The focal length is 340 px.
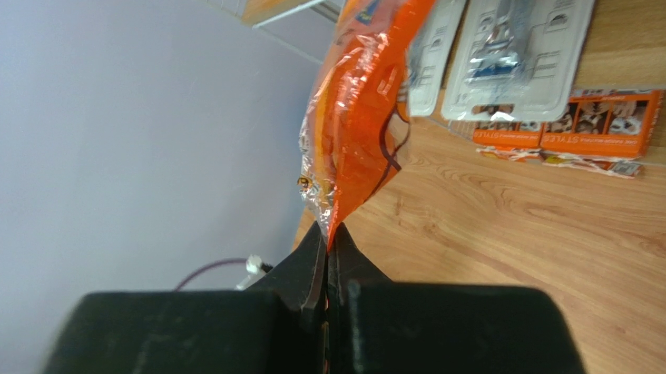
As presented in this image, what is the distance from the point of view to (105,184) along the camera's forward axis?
72.3cm

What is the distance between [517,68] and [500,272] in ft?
1.095

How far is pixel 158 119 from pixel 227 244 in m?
0.365

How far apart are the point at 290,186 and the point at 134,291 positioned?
0.937m

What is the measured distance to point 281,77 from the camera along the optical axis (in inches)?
34.13

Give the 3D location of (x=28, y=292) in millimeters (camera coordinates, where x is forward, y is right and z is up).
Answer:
(700, -642, -222)

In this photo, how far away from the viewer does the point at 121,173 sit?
73.3 centimetres

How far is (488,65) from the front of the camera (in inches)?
11.00

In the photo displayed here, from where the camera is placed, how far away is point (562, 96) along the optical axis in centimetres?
23.6

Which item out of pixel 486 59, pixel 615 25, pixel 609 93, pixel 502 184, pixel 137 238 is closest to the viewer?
pixel 615 25

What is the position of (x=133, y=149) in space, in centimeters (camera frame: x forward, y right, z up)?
(73.2, -43.7, 8.2)

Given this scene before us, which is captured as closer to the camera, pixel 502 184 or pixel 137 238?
pixel 502 184

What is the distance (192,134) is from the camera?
0.789 metres

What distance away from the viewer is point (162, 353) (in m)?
0.030

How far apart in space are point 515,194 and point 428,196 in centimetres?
15.5

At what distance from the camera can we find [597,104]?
0.408m

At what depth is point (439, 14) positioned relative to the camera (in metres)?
0.340

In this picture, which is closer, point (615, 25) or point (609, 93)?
point (615, 25)

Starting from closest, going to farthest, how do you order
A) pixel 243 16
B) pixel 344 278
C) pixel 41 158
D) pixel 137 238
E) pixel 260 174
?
pixel 344 278
pixel 243 16
pixel 41 158
pixel 137 238
pixel 260 174

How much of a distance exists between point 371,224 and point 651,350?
0.451 meters

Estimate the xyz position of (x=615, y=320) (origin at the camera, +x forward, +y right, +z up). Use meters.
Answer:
(0.386, 0.319, -0.151)

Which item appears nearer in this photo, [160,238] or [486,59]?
[486,59]

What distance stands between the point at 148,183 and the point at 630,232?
85.2 cm
